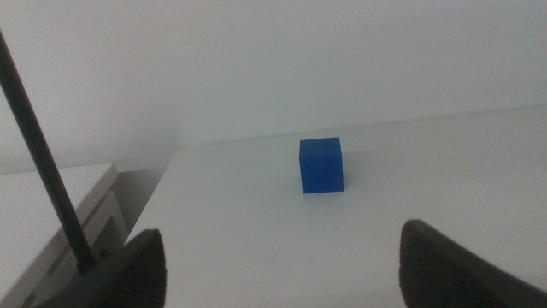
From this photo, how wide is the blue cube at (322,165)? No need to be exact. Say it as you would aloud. five centimetres
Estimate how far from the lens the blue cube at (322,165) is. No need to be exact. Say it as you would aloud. forty-six centimetres
